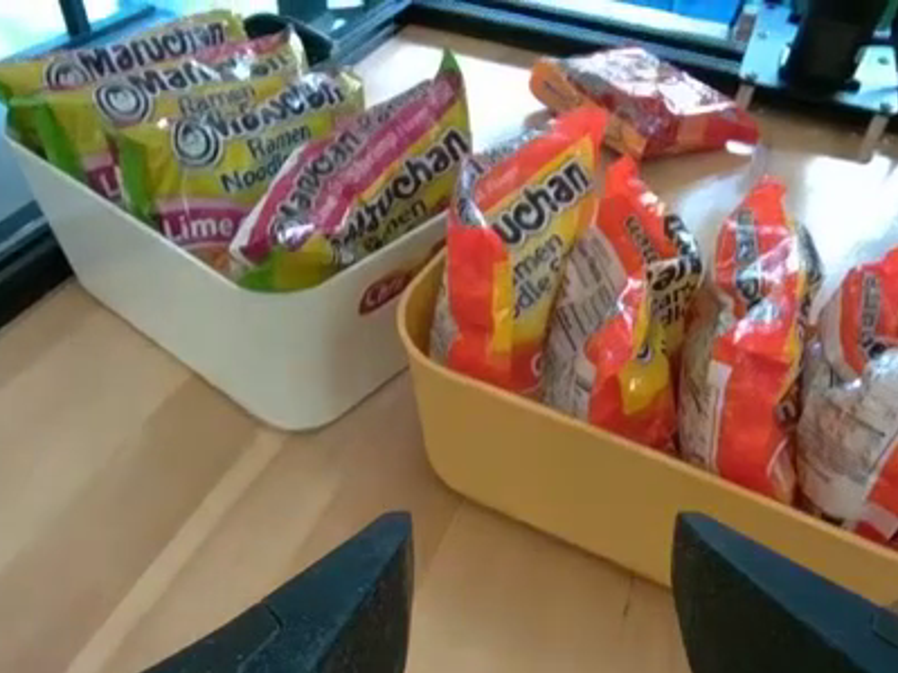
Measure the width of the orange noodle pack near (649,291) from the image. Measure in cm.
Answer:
Around 4.4 cm across.
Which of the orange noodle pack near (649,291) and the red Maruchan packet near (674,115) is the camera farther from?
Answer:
The red Maruchan packet is the farther one.
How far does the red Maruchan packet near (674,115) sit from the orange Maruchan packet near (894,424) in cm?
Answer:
Somewhere around 35.5 cm.
